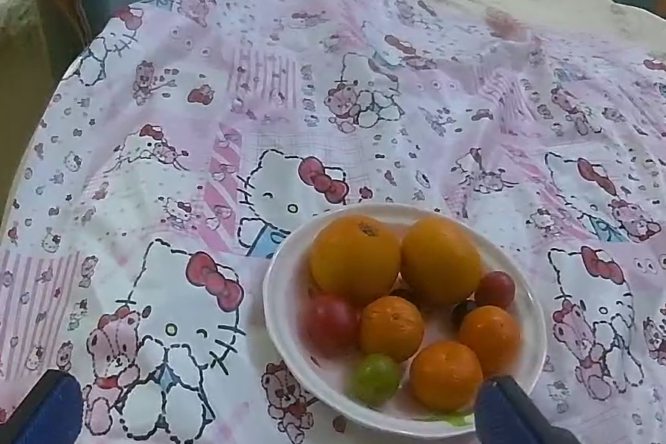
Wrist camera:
In camera terms, the target is the red tomato located at 331,319: what left/right, up/down and forward/back move should the white plate located at 284,288 make to get there? (in inches)
Answer: Right: 1.1 inches, down: 0.7 inches and back: 0.9 inches
Check this for me: is the red tomato located at 331,319 wider than 3.1 inches? Yes or no?
Answer: No
Ignoring horizontal offset, is the green tomato located at 377,377 down or up from the white plate located at 284,288 in the frame?
Answer: Down
